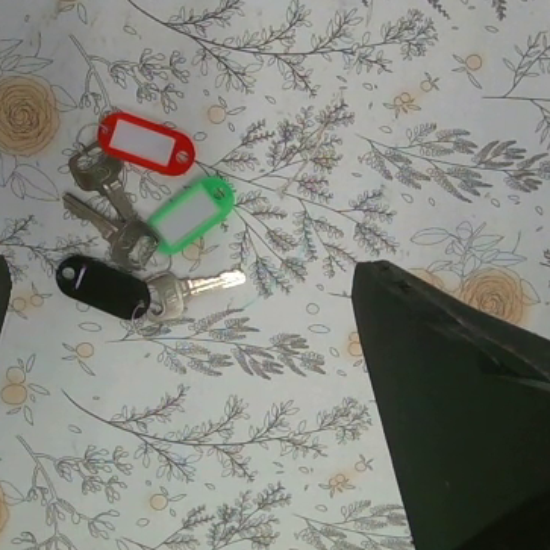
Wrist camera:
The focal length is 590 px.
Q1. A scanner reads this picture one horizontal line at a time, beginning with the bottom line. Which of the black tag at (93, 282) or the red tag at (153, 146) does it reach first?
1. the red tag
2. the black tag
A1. 2. the black tag

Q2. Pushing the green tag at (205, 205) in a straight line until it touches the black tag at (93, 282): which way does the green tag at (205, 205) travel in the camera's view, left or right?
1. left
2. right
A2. 1. left

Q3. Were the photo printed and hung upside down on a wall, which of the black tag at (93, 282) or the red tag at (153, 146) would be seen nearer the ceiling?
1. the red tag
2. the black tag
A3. 2. the black tag

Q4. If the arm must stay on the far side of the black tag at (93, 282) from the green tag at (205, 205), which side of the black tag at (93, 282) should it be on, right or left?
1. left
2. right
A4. 1. left

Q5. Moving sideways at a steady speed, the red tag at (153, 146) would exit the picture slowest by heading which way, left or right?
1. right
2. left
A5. 1. right

